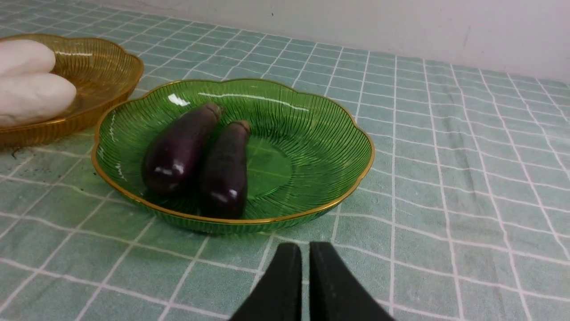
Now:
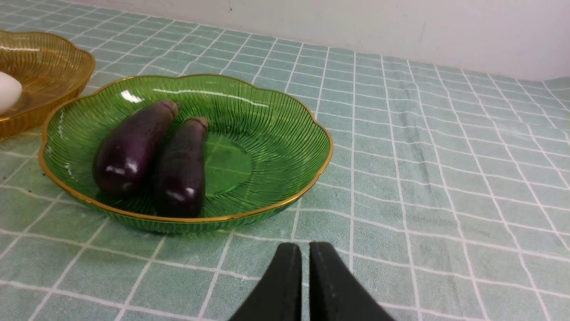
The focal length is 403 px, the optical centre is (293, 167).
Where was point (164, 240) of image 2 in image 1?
[207, 240]
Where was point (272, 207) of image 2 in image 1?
[313, 212]
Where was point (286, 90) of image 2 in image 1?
[326, 94]
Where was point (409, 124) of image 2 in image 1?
[453, 129]
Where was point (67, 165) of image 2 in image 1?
[117, 165]
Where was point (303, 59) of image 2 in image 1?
[343, 63]
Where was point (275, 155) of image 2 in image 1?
[315, 159]
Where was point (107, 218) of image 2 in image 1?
[154, 217]
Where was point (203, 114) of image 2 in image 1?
[245, 118]
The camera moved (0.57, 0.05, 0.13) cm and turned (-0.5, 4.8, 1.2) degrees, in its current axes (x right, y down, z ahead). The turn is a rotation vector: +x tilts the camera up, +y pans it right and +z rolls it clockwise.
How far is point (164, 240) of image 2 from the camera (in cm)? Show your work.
Match in image 1: (207, 240)
Lens distortion: small
Corrected for the turn = (207, 240) rotated by (0.5, -4.8, -1.2) degrees = (173, 240)
Disparity in x = 173 - 164 = 9 px, too small to triangulate
Depth by eye ~ 30.5 cm
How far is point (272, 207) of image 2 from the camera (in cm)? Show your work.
Match in image 1: (313, 212)
Lens distortion: small
Corrected for the turn = (313, 212) rotated by (0.5, -4.8, -1.2) degrees = (280, 208)
Disparity in x = 280 - 272 = 8 px, too small to triangulate
Depth by eye ~ 29.1 cm
